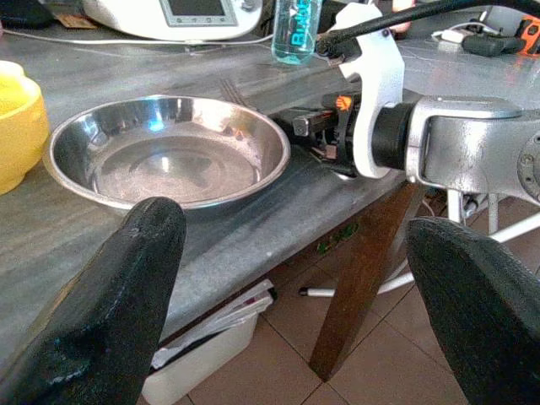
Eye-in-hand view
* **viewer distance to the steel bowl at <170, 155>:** 26.8 cm
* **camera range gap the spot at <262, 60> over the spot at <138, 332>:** 46.6 cm
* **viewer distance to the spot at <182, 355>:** 63.9 cm
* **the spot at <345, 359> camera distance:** 90.2 cm
